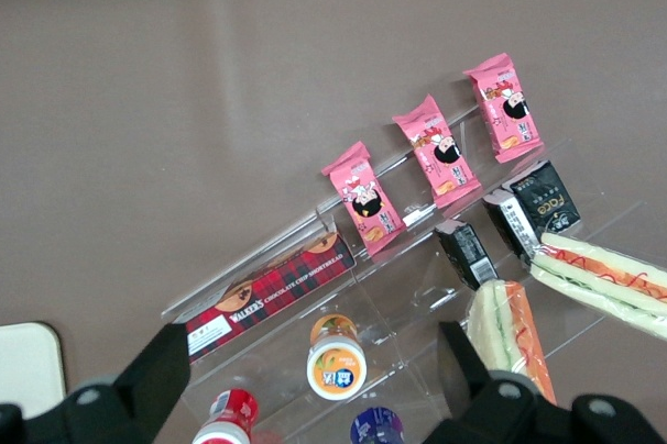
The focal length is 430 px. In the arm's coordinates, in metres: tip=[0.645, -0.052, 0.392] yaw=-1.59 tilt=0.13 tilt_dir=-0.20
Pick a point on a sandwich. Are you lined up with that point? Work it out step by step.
Sandwich: pixel (620, 289)
Spot straight below the gripper: (331, 222)
Gap right in the image ≈ 0.247 m
Gap up in the image ≈ -0.044 m
Image right, in the arm's axes = (cos(yaw), sin(yaw)) = (cos(-1.59), sin(-1.59)) = (-0.019, -1.000)
Image up, in the arm's axes = (-sin(yaw), cos(yaw)) = (1.000, -0.019)
Move = gap right × image right + gap up × image up = 0.247 × (-0.019, -1.000) + (-0.044) × (1.000, -0.019) = (-0.049, -0.246) m
Goal = tip + move = (0.645, -0.052) + (-0.049, -0.246) = (0.596, -0.298) m
Length of the move = √((-0.049)² + (-0.246)²) = 0.251 m
Lined up (within 0.02 m)? 0.251 ≥ 0.02, so no
